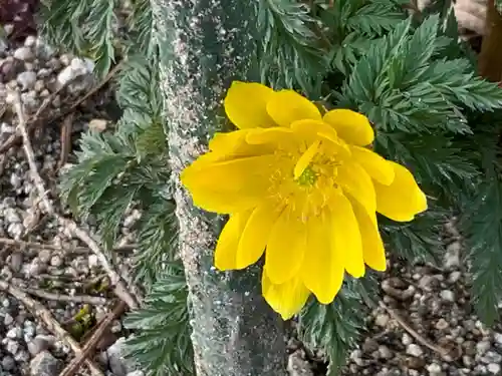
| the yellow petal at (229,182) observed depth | 0.247 m |
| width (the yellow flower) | 0.041 m |
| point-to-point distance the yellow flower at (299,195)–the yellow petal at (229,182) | 0.019 m |
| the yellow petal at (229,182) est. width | 0.009 m |
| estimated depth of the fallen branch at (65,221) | 0.420 m |
